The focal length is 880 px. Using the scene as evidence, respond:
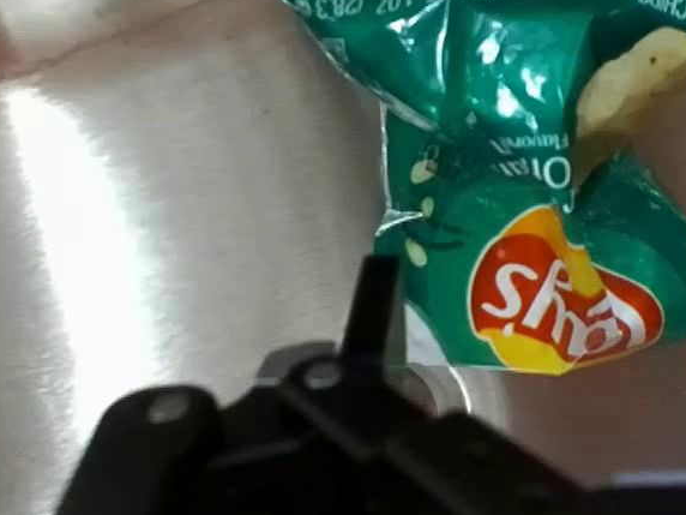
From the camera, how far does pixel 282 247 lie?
280 millimetres

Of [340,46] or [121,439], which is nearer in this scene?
[121,439]

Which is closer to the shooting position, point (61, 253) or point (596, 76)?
point (596, 76)

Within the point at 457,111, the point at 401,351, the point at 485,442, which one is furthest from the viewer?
the point at 457,111

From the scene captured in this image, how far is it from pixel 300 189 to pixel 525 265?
0.086 metres

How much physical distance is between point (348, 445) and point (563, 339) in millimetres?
126

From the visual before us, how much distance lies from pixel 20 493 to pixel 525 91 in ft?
0.710

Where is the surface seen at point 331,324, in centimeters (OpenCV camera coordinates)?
(-0.3, 2.1, 28.5)

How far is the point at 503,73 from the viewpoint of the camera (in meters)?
0.195

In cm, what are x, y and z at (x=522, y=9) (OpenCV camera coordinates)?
(4.0, -5.6, 19.3)

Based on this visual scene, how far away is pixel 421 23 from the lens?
20.2 cm

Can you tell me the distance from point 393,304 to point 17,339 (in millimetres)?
188

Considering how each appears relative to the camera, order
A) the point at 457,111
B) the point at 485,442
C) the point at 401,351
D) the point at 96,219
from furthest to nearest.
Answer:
the point at 96,219 → the point at 457,111 → the point at 401,351 → the point at 485,442

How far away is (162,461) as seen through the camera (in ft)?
0.343

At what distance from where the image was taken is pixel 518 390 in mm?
281

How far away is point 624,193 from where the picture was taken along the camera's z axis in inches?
8.80

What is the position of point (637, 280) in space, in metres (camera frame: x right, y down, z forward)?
(0.074, 0.006, 0.216)

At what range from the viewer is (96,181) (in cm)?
27.7

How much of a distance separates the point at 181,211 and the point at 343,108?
5.9 centimetres

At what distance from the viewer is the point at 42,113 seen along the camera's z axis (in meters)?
0.271

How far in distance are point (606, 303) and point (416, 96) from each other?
70 millimetres

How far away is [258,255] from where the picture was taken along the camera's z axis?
28.1 centimetres

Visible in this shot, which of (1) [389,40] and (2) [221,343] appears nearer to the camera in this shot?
(1) [389,40]
